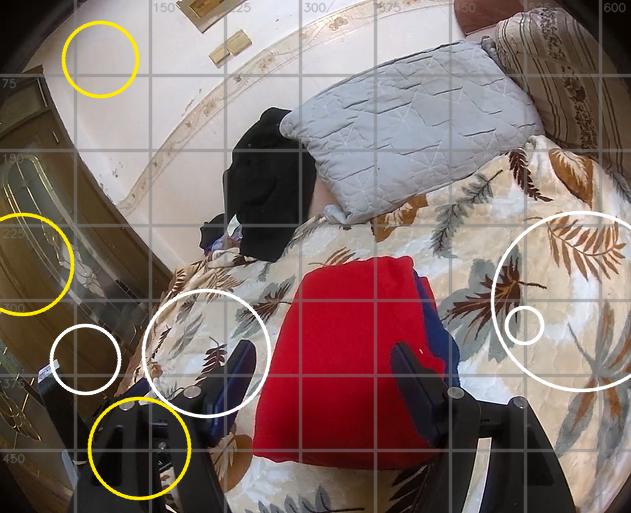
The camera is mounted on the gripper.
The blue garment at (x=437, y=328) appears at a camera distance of 20.4 cm.
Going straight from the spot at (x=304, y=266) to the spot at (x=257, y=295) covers 12.4 cm.
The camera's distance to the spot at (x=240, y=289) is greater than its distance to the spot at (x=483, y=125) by 23.6 cm.
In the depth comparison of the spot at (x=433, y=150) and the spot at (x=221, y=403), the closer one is the spot at (x=221, y=403).
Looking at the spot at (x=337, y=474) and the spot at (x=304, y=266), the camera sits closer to the spot at (x=337, y=474).
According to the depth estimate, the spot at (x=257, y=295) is 50.8 cm from the camera.
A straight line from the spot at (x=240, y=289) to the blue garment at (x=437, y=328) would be 46.9 cm long.
